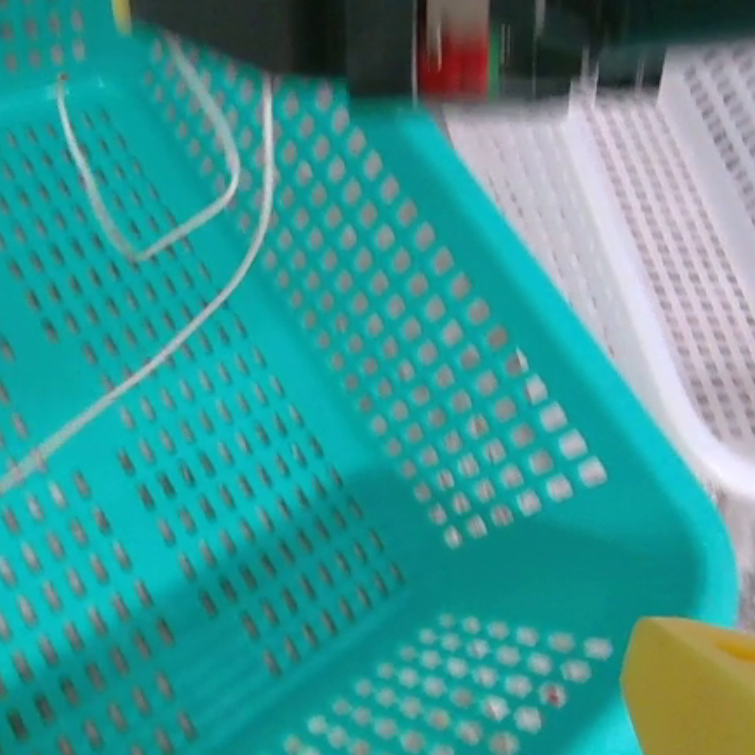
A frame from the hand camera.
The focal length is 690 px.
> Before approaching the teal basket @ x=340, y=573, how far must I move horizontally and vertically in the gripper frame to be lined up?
Right 0.8 in; down 4.1 in
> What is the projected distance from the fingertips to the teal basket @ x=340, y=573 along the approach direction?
Approx. 5.6 in
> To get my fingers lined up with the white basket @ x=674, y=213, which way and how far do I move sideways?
Right 9.3 in
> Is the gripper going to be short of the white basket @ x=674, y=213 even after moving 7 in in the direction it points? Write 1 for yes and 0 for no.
1
